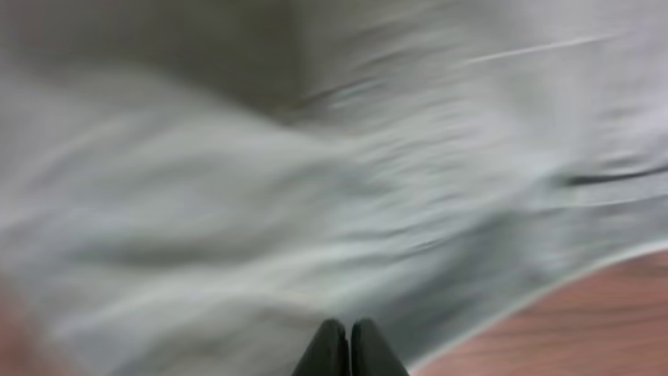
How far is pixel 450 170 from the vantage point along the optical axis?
0.558ft

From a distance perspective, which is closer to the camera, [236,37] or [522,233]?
[236,37]

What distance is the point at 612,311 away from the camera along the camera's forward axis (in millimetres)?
225

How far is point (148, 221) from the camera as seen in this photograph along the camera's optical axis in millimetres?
165

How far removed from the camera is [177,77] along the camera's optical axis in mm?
142

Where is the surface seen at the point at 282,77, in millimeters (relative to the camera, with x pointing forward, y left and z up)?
(146, 18, 39)

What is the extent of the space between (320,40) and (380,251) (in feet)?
0.305

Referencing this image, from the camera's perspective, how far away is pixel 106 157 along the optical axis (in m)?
0.151

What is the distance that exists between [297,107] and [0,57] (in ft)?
0.309

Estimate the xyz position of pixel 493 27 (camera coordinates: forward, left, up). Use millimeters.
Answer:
(146, -57, 57)

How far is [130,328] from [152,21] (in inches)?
5.25

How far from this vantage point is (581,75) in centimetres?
15.8

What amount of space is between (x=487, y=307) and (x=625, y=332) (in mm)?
98

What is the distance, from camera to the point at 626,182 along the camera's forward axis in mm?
184

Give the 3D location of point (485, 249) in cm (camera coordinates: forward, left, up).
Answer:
(19.1, -7.1, -2.9)

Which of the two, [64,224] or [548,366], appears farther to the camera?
[548,366]

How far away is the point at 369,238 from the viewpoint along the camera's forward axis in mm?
180

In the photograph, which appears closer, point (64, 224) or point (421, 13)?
point (421, 13)

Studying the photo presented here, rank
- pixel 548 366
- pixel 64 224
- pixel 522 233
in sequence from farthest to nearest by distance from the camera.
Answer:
pixel 548 366
pixel 522 233
pixel 64 224

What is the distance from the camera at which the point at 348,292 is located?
193 mm

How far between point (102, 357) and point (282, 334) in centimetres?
8.4

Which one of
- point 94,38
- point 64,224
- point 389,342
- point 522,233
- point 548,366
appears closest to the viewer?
point 94,38

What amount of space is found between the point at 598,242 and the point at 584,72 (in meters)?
0.091
